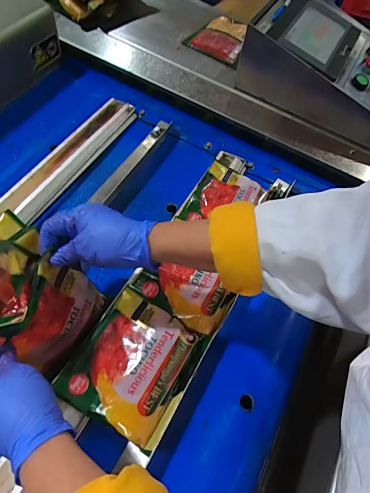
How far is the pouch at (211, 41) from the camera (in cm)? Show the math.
Endpoints: (184, 40), (236, 64)
True span ≈ 12.4 cm
Span in the image = √((236 - 184)² + (64 - 40)²) = 57 px
Focal length ≈ 350 px
Distance = focal length · true span / span in the image = 350 · 12.4 / 57 = 76.1 cm
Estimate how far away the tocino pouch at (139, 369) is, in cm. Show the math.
Endpoints: (156, 306), (84, 415)
True span ≈ 15.6 cm
Span in the image = √((156 - 84)² + (415 - 306)²) = 131 px
Distance = focal length · true span / span in the image = 350 · 15.6 / 131 = 41.7 cm
